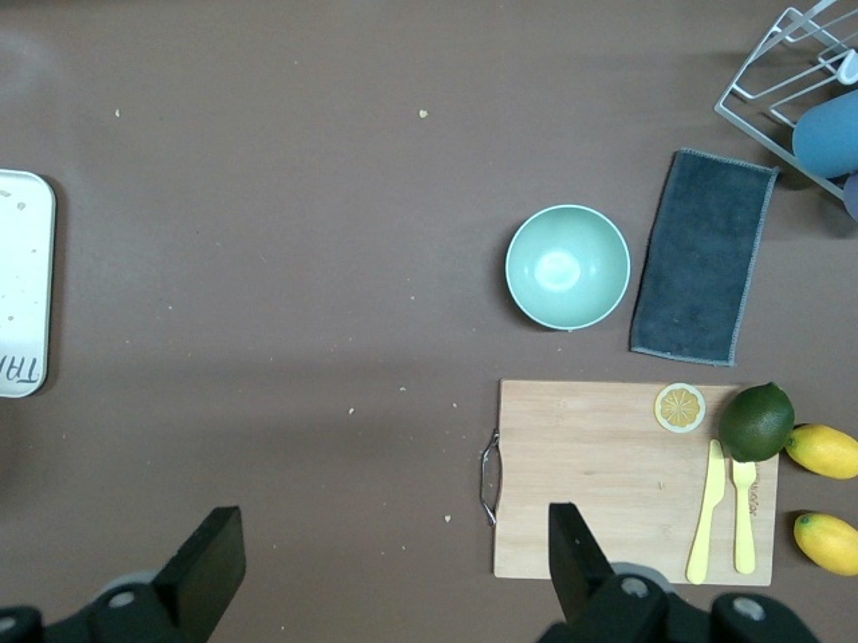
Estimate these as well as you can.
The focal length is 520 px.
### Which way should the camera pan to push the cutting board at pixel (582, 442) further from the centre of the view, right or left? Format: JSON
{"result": "left"}

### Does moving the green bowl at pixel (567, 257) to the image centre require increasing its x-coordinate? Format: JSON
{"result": "no"}

